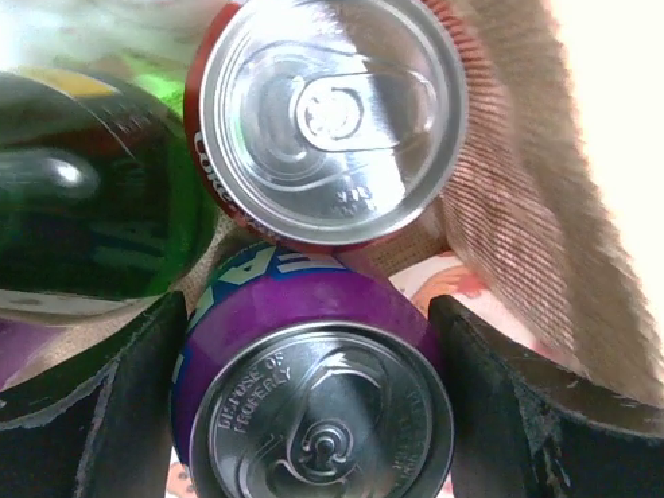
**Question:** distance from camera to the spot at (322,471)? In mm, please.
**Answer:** approximately 101 millimetres

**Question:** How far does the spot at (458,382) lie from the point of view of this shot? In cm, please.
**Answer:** approximately 12.0 centimetres

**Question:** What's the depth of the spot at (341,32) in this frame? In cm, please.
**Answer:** approximately 10.5 centimetres

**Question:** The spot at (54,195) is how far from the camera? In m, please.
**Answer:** approximately 0.099 metres

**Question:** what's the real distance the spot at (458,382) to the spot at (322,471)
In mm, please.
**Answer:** approximately 38 millimetres

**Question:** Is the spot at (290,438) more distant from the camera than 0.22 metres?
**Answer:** no

